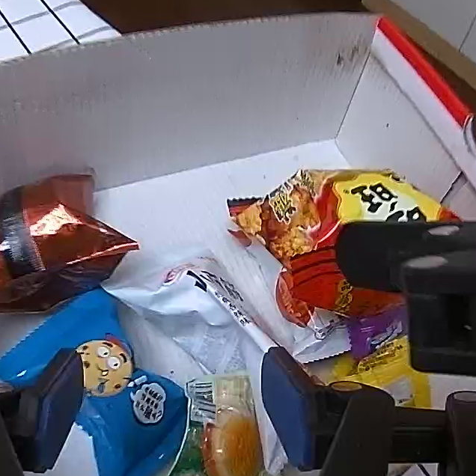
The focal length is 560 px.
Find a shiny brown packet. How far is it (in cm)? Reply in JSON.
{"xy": [39, 250], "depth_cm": 23.5}
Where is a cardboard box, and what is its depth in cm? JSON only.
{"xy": [180, 121], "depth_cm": 30.5}
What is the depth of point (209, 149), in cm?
33.2
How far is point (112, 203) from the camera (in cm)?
32.2
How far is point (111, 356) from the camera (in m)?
0.226
